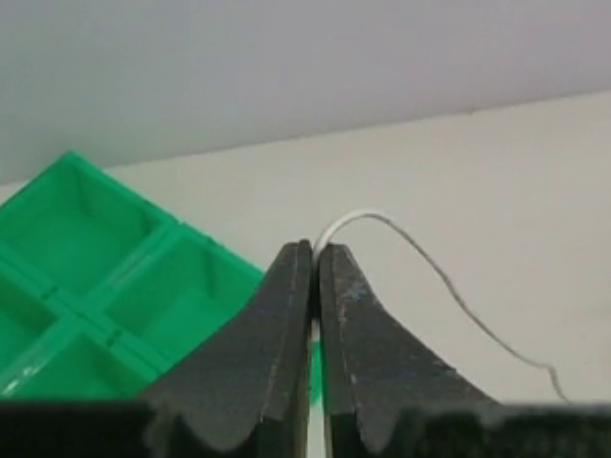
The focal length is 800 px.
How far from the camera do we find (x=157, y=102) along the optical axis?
79.6 centimetres

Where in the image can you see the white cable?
[445,277]

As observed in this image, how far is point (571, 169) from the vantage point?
0.86 meters

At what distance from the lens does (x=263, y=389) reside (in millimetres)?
82

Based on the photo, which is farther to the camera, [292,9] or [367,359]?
[292,9]

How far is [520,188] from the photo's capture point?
84.6cm

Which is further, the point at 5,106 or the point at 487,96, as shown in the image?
the point at 487,96

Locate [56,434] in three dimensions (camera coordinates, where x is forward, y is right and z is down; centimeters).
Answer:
(3.3, -1.0, 0.8)

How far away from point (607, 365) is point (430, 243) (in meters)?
0.20

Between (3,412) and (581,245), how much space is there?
81.9 cm

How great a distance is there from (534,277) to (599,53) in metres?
0.30

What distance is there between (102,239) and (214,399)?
733mm

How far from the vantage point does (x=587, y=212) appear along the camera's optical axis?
825mm

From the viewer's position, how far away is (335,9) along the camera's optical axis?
0.76m

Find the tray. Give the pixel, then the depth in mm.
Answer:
(25, 288), 660 mm

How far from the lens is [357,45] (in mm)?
797

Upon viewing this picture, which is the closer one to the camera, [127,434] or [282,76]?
[127,434]

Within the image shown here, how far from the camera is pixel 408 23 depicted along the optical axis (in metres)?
0.79

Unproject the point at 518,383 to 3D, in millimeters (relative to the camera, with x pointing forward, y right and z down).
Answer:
(704, 186, 134)
